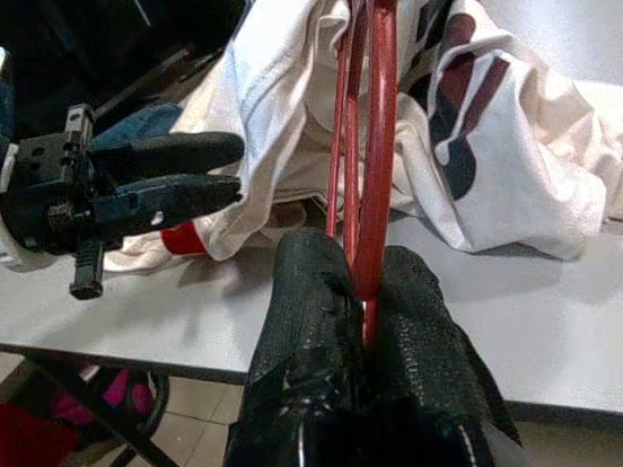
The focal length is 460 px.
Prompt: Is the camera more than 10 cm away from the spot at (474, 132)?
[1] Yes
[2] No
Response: [1]

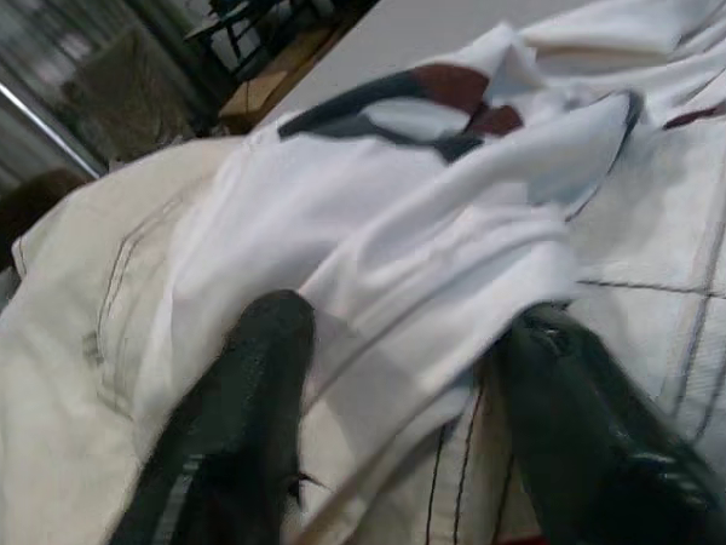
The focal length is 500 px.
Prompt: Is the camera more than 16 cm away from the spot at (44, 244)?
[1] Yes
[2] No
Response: [1]

